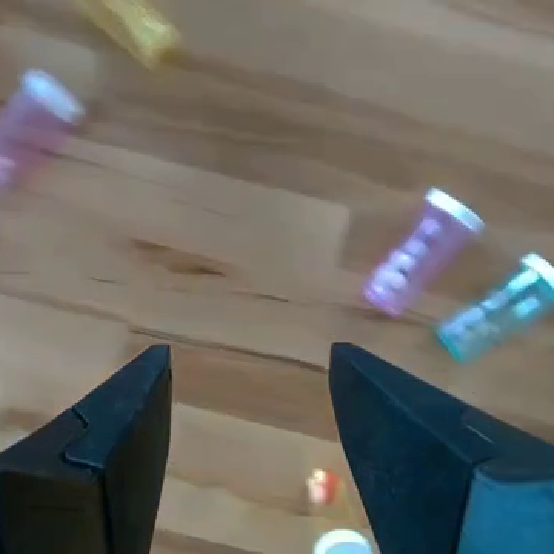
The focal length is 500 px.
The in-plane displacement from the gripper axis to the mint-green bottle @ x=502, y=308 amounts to 14.7 centimetres to the right and 5.5 centimetres down.
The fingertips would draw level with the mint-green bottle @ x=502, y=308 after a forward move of 15.1 centimetres.
